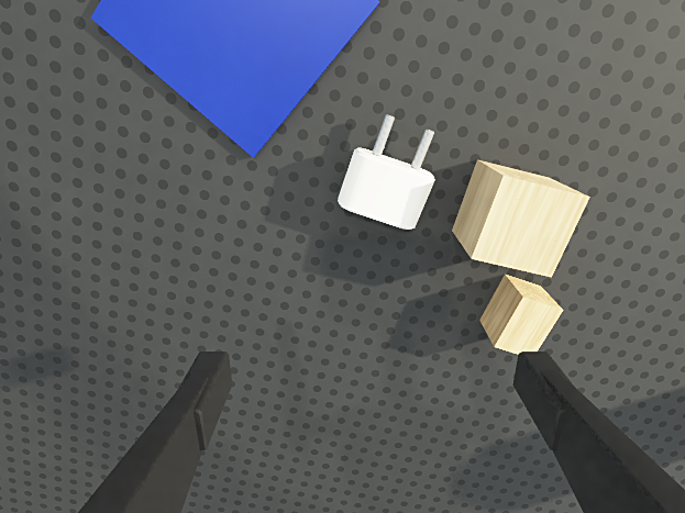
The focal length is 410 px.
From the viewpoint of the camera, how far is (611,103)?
0.614 feet

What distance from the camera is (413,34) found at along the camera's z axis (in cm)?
17.8

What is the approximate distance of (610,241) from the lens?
0.21m

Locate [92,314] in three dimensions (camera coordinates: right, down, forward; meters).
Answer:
(-0.142, 0.033, 0.236)

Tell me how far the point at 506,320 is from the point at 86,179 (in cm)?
22.0

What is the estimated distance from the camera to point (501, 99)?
0.615 feet

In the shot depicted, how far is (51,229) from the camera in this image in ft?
0.71

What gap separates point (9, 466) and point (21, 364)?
9.2cm

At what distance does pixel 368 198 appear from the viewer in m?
0.18

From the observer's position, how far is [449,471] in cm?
27.8

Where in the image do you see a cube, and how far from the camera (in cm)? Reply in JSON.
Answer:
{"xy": [517, 219], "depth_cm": 17.1}

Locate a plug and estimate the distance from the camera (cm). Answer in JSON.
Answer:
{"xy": [387, 182], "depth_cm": 18.2}

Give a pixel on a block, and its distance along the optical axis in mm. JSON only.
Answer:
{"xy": [519, 315], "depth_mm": 201}

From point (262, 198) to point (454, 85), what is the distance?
105mm

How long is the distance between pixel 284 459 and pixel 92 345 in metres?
0.14

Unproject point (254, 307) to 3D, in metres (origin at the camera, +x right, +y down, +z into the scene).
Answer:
(-0.049, 0.028, 0.232)

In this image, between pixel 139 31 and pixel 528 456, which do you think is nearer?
pixel 139 31

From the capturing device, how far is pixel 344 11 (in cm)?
17.2

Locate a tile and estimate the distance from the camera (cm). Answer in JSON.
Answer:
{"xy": [236, 48], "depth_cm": 17.8}

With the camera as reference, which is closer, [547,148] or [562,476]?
[547,148]

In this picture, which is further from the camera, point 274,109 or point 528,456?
point 528,456
